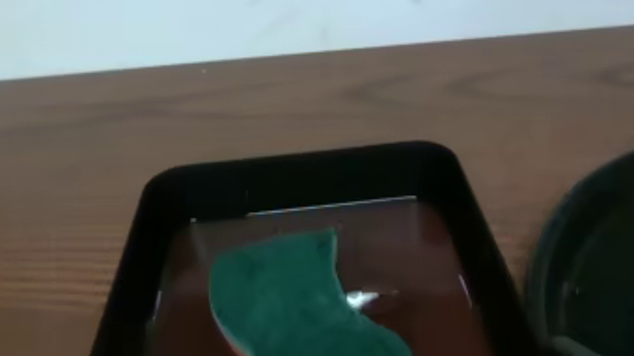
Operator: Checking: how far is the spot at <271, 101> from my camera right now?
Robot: Close to 533 millimetres.
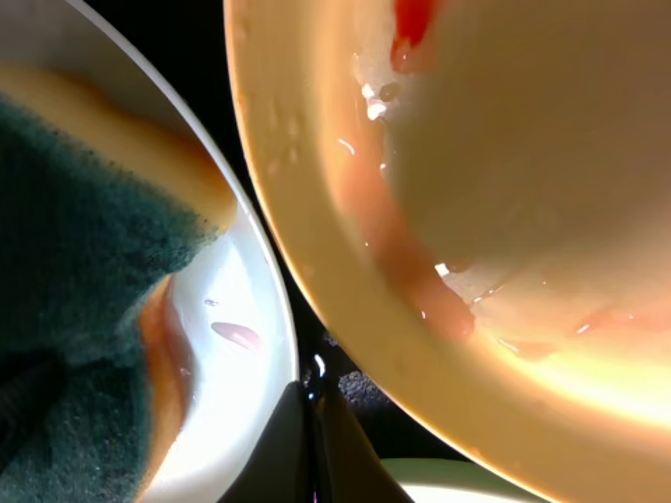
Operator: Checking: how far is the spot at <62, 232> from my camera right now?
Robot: Close to 92 millimetres.
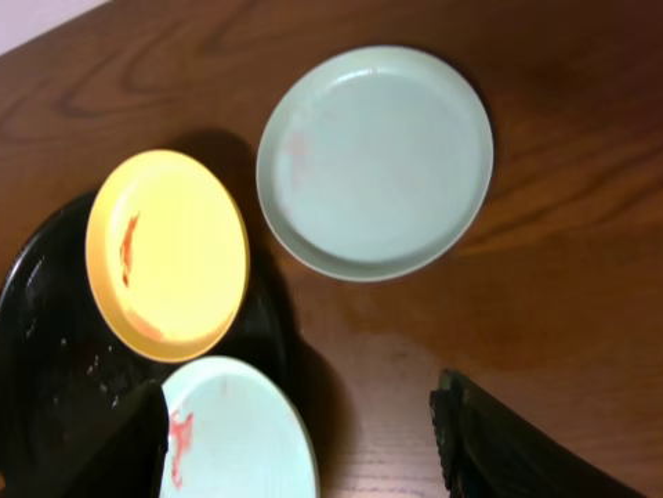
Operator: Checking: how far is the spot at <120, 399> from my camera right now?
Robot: Close to 421 millimetres.
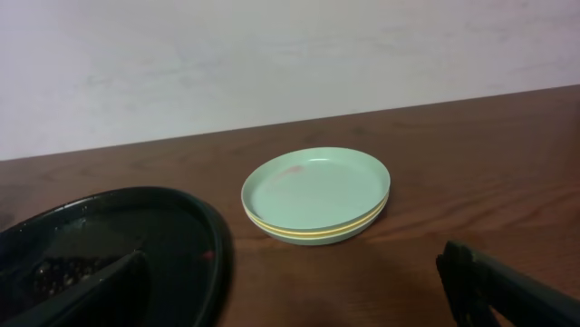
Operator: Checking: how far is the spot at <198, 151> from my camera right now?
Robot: Close to 565 millimetres.
